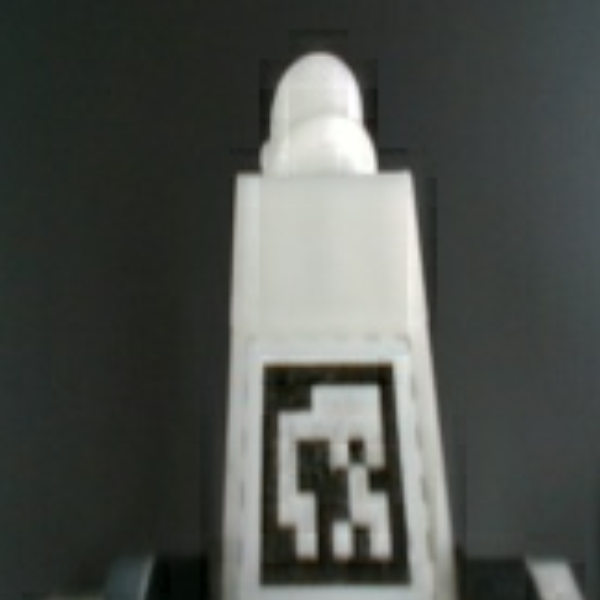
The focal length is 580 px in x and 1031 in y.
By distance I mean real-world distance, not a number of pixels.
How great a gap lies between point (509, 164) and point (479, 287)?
2.6 cm

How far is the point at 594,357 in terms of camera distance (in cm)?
19.8

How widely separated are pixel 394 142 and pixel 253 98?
50 mm

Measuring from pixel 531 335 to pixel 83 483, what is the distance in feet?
0.501

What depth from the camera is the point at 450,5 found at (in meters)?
0.205

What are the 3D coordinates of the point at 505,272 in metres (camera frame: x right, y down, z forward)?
(0.070, -0.005, 0.199)

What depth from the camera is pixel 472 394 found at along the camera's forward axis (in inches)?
7.76

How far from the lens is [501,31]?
20.4 cm

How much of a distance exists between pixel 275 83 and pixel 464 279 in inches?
2.96

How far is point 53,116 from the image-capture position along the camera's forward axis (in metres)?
0.202

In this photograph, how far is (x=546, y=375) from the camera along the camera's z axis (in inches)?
7.77

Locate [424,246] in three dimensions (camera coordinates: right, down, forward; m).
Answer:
(0.042, -0.010, 0.200)

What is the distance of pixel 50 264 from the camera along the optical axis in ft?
0.653

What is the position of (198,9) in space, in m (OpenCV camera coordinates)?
(-0.036, -0.057, 0.204)

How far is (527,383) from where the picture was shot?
0.647 feet

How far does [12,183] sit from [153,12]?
0.191 ft

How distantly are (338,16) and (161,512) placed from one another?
11.3 centimetres

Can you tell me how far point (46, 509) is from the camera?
19.5 cm
